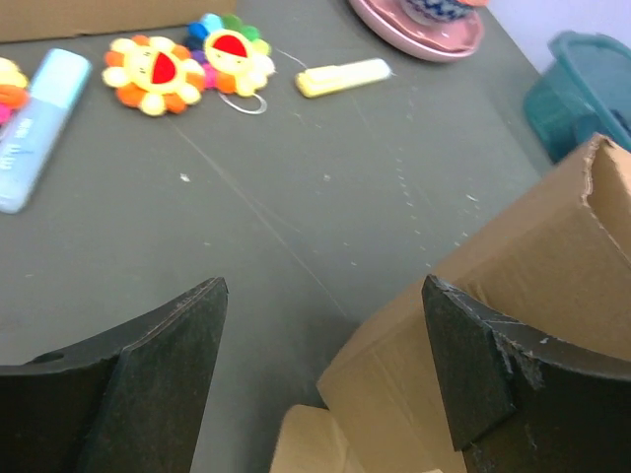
When the pink plate @ x=452, y=41 is moved to the box @ x=32, y=19, does it go right or left in the photo?
left

Seen from the camera, does the pink plate @ x=452, y=41 have to move closer or farther to get over to the box @ x=32, y=19?
closer

